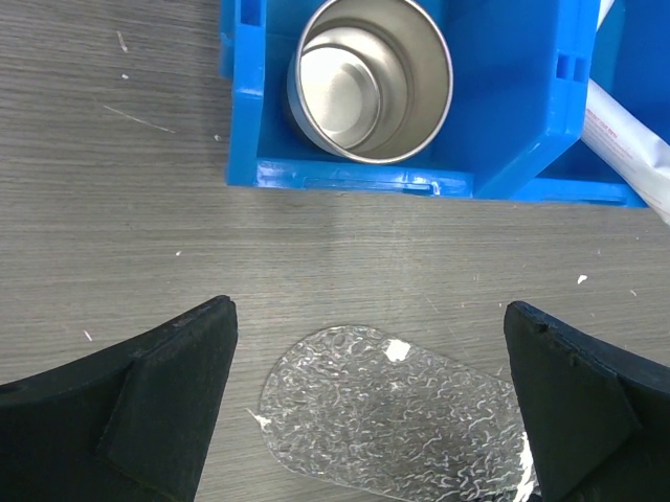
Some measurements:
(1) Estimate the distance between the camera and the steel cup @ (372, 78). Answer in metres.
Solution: 0.277m
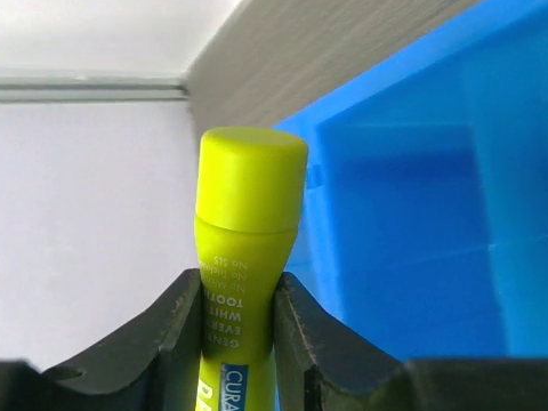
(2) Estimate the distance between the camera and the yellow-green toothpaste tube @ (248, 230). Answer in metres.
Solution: 0.123m
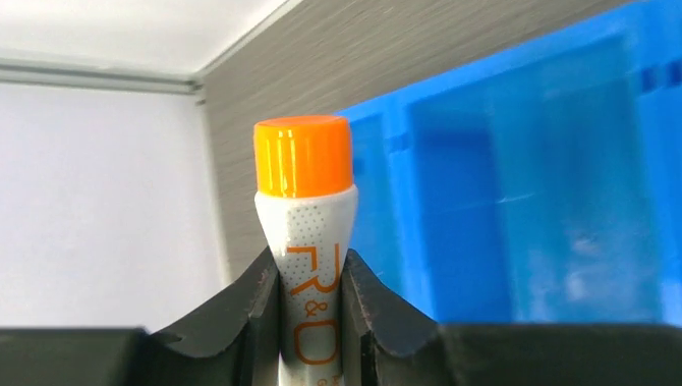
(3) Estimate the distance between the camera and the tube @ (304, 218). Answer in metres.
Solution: 0.114m
